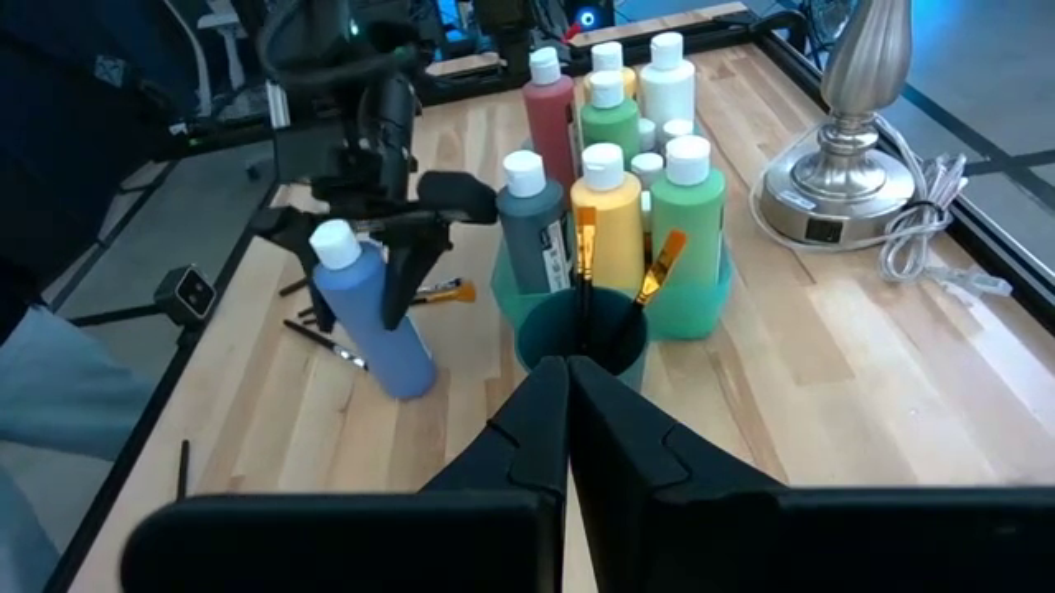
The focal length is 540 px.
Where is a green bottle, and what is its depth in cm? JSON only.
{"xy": [610, 116], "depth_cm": 45.9}
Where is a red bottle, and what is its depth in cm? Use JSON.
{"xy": [551, 88], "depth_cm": 50.2}
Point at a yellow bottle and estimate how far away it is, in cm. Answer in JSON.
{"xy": [605, 190], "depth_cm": 36.0}
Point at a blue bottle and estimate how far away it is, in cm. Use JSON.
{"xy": [350, 270], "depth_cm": 35.3}
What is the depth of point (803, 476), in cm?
34.3
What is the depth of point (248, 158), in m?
2.933
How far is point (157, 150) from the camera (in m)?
0.912
